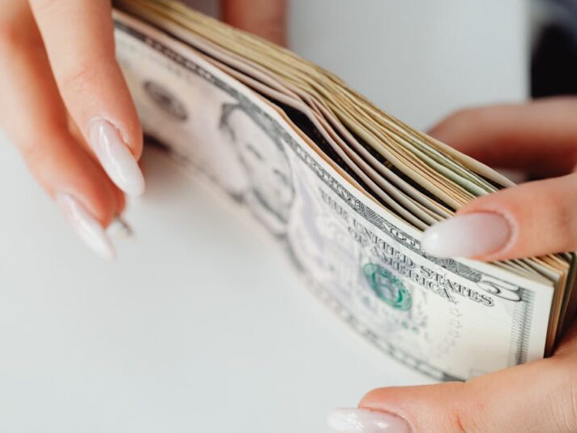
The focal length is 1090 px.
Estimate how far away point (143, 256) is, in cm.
28.4
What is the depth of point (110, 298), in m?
0.278
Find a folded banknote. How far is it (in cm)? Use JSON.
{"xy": [339, 192], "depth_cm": 23.4}
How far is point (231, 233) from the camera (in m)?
0.290
